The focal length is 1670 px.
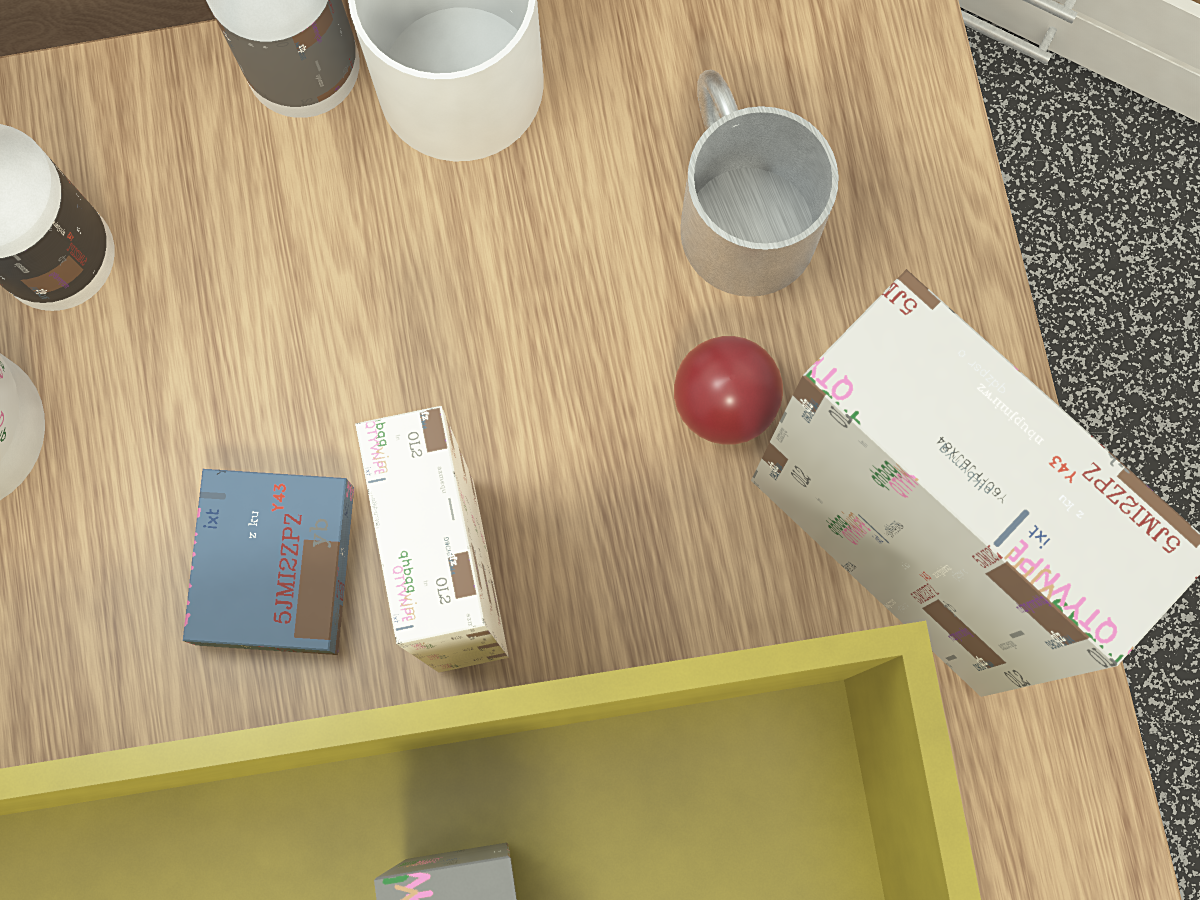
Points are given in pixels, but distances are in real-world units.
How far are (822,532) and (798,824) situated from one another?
14.5 centimetres

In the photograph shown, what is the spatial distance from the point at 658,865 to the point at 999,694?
0.629 ft

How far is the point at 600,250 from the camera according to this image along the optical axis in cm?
88.7

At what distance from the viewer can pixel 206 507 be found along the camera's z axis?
32.70 inches

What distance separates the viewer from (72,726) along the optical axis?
838 mm

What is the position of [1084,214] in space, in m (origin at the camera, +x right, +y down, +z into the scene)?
(0.468, -0.228, 1.613)

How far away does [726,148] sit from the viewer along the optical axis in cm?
85.5

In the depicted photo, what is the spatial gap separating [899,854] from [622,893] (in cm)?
14.4

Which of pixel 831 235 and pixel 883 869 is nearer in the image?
pixel 883 869

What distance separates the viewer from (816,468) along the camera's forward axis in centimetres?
73.5

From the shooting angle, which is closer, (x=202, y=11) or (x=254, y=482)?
(x=254, y=482)

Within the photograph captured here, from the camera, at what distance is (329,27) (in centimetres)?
83.0

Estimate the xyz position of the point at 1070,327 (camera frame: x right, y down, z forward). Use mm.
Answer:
(448, -117, 1591)

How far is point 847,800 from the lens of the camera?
82.8 cm

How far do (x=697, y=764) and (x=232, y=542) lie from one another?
0.256 meters

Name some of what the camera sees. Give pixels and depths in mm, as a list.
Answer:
- mug (754, 194): 888 mm
- box (269, 562): 825 mm

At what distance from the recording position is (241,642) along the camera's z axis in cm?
81.7
